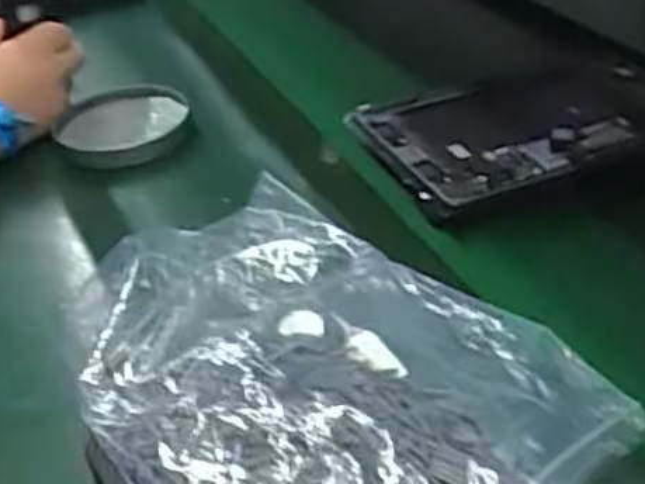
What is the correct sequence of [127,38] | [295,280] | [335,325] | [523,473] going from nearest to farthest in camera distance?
[523,473], [335,325], [295,280], [127,38]

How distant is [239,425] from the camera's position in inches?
15.60

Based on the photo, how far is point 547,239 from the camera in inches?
25.34

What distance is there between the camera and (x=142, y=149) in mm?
675

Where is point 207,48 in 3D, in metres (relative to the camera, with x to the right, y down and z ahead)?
(-0.118, -0.198, 0.856)

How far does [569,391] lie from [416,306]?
0.368 feet

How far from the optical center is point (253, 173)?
618 millimetres

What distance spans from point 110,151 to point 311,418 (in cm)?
35.7

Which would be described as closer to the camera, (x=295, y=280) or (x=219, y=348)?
(x=219, y=348)

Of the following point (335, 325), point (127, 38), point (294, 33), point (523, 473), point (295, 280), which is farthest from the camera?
point (294, 33)

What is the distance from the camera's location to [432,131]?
0.67 metres

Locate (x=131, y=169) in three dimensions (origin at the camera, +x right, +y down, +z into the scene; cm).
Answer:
(-15.5, -5.9, 68.0)

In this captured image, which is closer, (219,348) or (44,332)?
(219,348)

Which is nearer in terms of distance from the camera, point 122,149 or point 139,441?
point 139,441

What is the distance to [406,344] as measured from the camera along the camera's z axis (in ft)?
1.48

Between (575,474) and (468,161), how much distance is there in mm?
293

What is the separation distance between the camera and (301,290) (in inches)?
20.63

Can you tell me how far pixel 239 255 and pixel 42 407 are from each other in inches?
5.85

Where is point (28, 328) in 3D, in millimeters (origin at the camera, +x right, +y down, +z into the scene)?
(-181, 53, 520)

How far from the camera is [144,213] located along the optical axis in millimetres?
663

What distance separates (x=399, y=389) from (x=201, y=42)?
0.55 meters

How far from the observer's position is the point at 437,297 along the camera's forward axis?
0.50 m

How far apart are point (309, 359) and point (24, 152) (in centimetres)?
36.9
